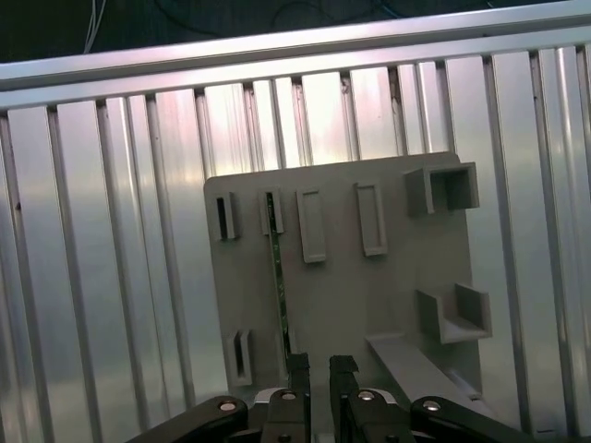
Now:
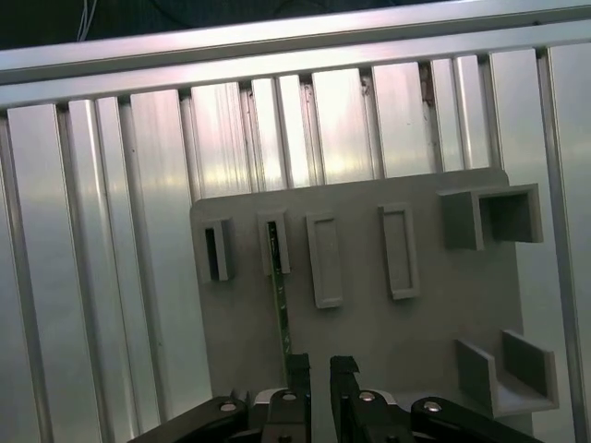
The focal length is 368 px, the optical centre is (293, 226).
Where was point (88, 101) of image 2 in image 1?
[121, 99]
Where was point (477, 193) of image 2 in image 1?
[429, 169]
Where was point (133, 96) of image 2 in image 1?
[158, 94]
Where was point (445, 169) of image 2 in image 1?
[409, 153]
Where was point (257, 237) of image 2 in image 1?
[257, 207]
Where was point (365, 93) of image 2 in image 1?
[345, 92]
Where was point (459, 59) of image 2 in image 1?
[420, 64]
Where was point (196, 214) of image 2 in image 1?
[208, 188]
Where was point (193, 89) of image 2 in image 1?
[206, 88]
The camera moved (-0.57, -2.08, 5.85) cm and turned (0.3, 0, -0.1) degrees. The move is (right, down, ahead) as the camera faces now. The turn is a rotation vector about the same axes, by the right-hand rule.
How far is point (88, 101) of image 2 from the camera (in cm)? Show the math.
Same point in image 1: (121, 99)
Lens distortion: small
With the camera's turn undone = (121, 99) rotated by (-0.3, 0, 0.1) degrees = (122, 101)
Shift in x = 122 - 88 = 34 px
Pixels from centre = 122 - 293 = -171 px
Depth = (focal length * move right - pixels from centre * move ahead) / shift = (368 * (-0.57) - (-171) * 5.85) / 34 = (-209.76 - (-1000.35)) / 34 = 790.59 / 34 = 23.3 cm
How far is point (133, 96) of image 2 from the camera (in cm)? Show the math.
Same point in image 1: (158, 94)
Lens distortion: small
With the camera's turn undone = (158, 94) rotated by (-0.3, 0, 0.1) degrees = (158, 96)
Shift in x = 158 - 133 = 25 px
Pixels from centre = 158 - 293 = -135 px
Depth = (focal length * move right - pixels from centre * move ahead) / shift = (368 * (-0.57) - (-135) * 5.85) / 25 = (-209.76 - (-789.75)) / 25 = 579.99 / 25 = 23.2 cm
